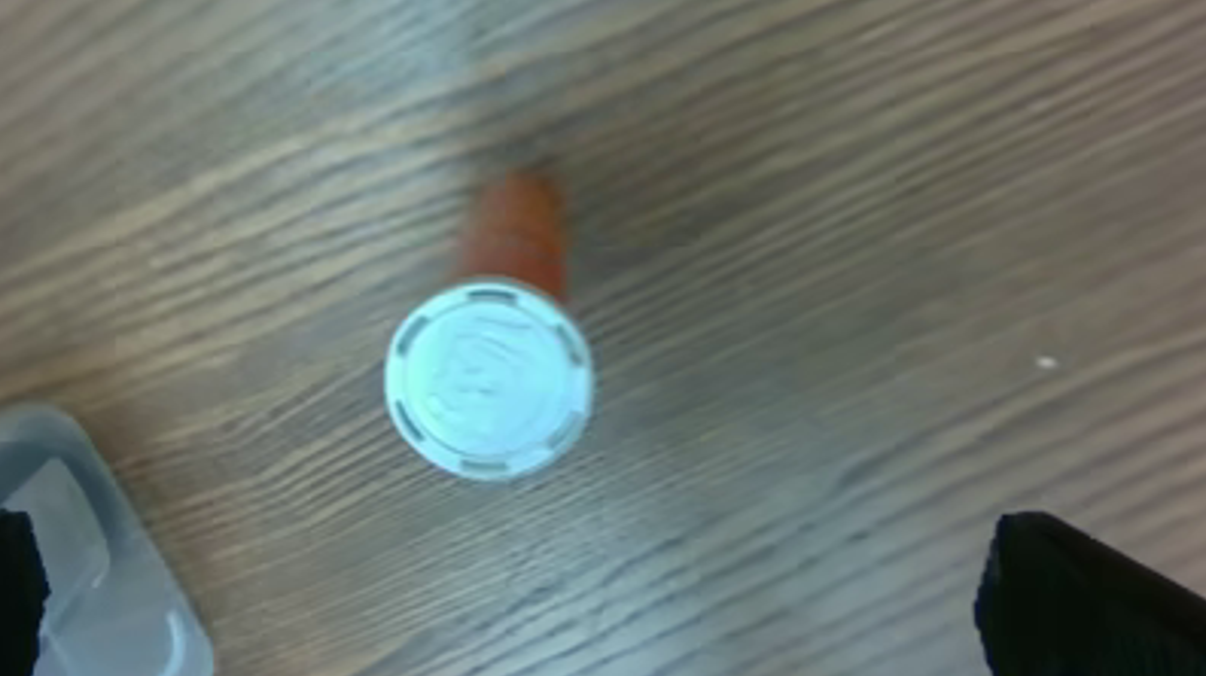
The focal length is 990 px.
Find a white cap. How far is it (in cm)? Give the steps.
Location: (488, 363)
Edge pixels: (418, 309), (563, 453)
Apparent size = sqrt((563 - 418)^2 + (453 - 309)^2) = 204 px
Physical size: about 3.5 cm
Distance = focal length * physical size / apparent size = 990 * 3.5 / 204 = 17.0 cm
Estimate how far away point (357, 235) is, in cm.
30.0
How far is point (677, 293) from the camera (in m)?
0.299
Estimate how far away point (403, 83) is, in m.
0.292
